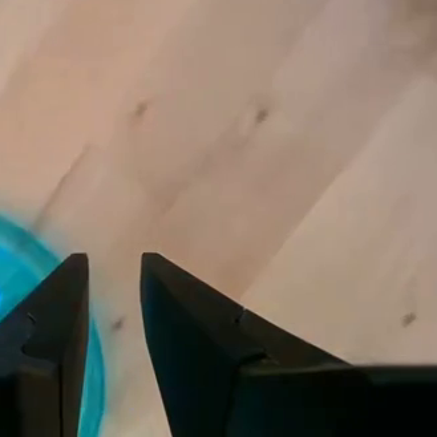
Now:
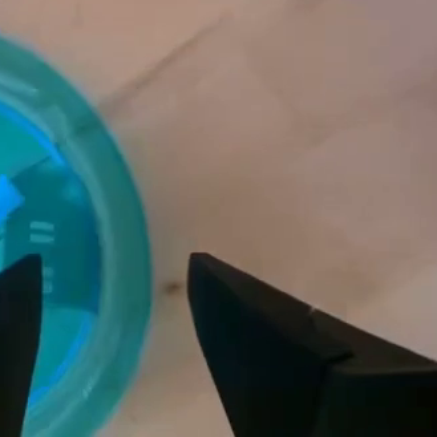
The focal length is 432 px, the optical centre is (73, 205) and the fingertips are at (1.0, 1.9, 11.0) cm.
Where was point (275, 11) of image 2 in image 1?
[116, 133]
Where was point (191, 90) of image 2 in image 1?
[83, 196]
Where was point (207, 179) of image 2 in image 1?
[113, 249]
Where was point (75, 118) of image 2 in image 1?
[16, 238]
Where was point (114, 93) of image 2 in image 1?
[36, 215]
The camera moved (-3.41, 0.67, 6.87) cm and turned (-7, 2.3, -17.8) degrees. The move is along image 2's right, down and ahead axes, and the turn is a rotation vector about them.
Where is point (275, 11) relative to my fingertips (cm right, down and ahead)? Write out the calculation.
In image 1: (116, 133)
Lens distortion: small
With the camera's turn undone = (116, 133) rotated by (7, -2.3, 17.8) degrees = (128, 93)
Disparity in x = 128 - 275 = -147 px
Pixels from centre = 128 - 73 = 55 px
Depth = (focal length × move right - pixels from centre × move ahead) / disparity = (432 × (-3.41) - 55 × 6.87) / (-147) = (-1473.12 - 377.85) / (-147) = -1850.97 / (-147) = 12.6 cm
Right of the camera = (x - centre x) × depth / focal length = (275 - 73) × 12.6 / 432 = 5.9 cm
Down from the camera = (y - centre y) × depth / focal length = (11 - 205) × 12.6 / 432 = -5.7 cm
Offset = (right, down, depth) - fingertips = (5.9, -5.7, 12.6) - (1.0, 1.9, 11.0) = (4.9, -7.6, 1.6) cm
Would the fingertips close on that exact spot? no
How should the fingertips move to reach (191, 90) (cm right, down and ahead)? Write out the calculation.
In image 1: (83, 196)
Lens distortion: small
With the camera's turn undone = (83, 196) rotated by (7, -2.3, 17.8) degrees = (76, 145)
Disparity in x = 76 - 191 = -115 px
Pixels from centre = 76 - 73 = 3 px
Depth = (focal length × move right - pixels from centre × move ahead) / disparity = (432 × (-3.41) - 3 × 6.87) / (-115) = (-1473.12 - 20.61) / (-115) = -1493.73 / (-115) = 13.0 cm
Right of the camera = (x - centre x) × depth / focal length = (191 - 73) × 13.0 / 432 = 3.6 cm
Down from the camera = (y - centre y) × depth / focal length = (90 - 205) × 13.0 / 432 = -3.5 cm
Offset = (right, down, depth) - fingertips = (3.6, -3.5, 13.0) - (1.0, 1.9, 11.0) = (2.6, -5.4, 2.0) cm
Would the fingertips close on that exact spot? no
